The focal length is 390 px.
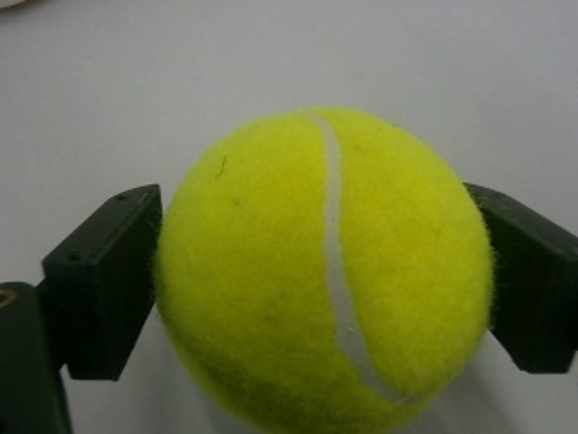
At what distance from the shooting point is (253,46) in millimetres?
147

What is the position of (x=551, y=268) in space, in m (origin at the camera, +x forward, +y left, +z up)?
(0.069, -0.046, -0.009)

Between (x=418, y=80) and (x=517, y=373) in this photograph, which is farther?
(x=418, y=80)

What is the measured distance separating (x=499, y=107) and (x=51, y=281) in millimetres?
137

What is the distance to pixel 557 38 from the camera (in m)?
0.14

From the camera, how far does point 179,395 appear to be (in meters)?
0.11

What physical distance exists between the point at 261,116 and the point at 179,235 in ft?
0.27

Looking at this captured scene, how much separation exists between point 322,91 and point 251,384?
0.11 metres

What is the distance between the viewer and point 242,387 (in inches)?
2.37

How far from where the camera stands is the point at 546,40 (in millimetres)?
139

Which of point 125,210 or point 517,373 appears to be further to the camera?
point 517,373

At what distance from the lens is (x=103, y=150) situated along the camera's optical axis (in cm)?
13.5

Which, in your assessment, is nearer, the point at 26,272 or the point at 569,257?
the point at 569,257

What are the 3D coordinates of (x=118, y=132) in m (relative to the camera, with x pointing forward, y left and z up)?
(0.138, 0.061, 0.030)

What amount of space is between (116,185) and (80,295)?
0.07 m

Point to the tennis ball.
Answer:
[326,272]

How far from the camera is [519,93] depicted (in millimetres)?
133

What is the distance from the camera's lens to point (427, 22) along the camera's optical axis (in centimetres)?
14.6
